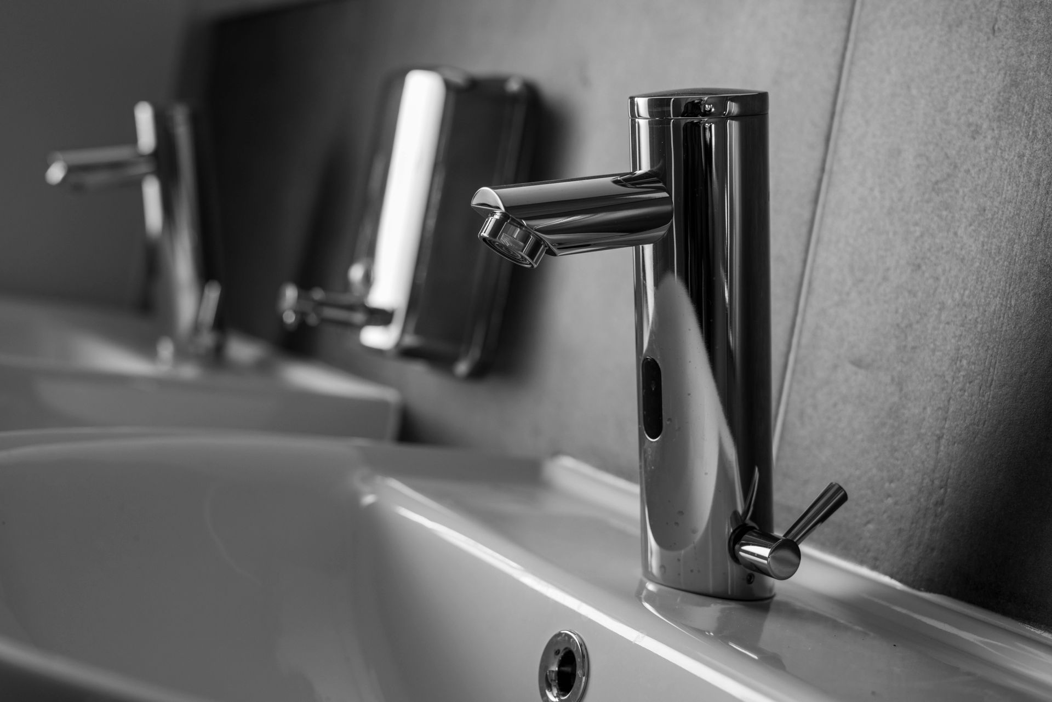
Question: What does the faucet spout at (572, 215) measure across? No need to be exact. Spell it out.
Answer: Twenty-six millimetres

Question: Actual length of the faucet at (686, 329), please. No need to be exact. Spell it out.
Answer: One hundred ninety-one millimetres

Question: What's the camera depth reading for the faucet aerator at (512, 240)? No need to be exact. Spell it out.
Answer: Five hundred thirty-eight millimetres

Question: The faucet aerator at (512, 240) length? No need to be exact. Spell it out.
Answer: Twenty-three millimetres

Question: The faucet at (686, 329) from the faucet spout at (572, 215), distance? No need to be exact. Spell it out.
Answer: Seventy-two millimetres

